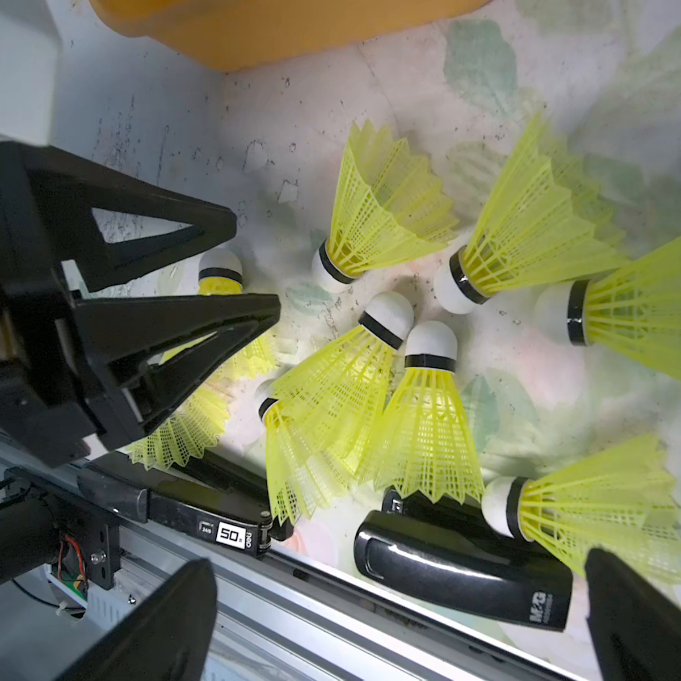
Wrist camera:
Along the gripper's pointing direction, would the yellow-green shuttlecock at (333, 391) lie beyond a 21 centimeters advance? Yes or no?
no

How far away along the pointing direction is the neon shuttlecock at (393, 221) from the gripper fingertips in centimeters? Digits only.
12.8

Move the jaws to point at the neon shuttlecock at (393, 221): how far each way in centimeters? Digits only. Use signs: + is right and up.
[0.1, 5.8]

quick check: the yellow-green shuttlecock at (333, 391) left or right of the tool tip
left

